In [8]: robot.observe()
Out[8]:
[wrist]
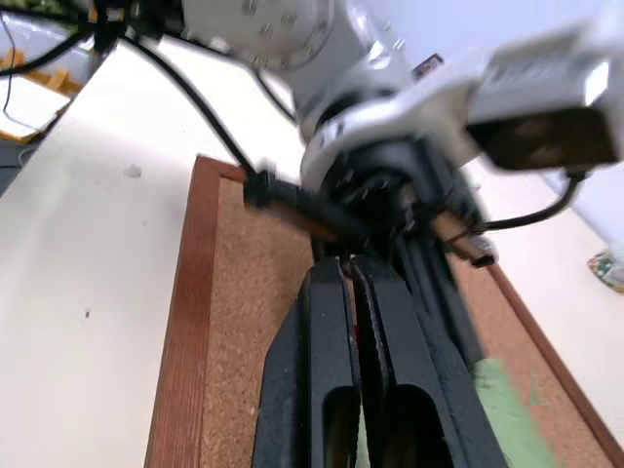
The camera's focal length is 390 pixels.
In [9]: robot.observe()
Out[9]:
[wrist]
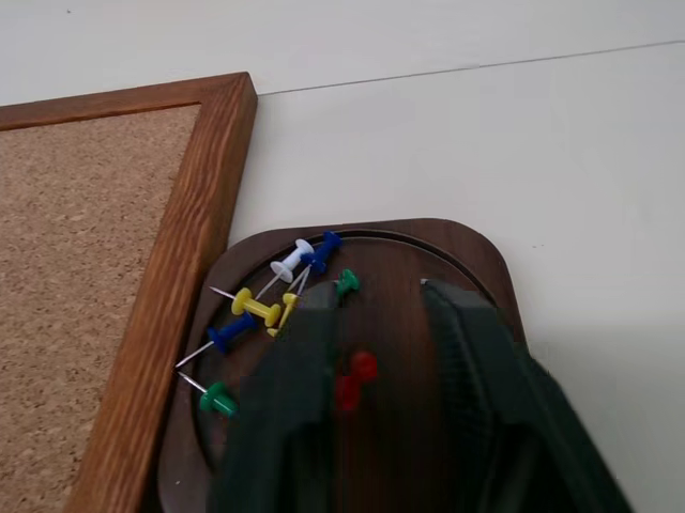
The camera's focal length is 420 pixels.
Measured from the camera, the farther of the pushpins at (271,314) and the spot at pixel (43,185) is the spot at pixel (43,185).
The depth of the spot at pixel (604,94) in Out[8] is 0.100 m.
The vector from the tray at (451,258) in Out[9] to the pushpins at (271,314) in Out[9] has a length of 0.056 m.
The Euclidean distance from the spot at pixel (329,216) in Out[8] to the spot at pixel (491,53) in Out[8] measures 0.070 m.
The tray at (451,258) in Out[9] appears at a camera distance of 0.126 m.
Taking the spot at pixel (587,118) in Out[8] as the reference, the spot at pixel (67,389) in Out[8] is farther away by 0.048 m.
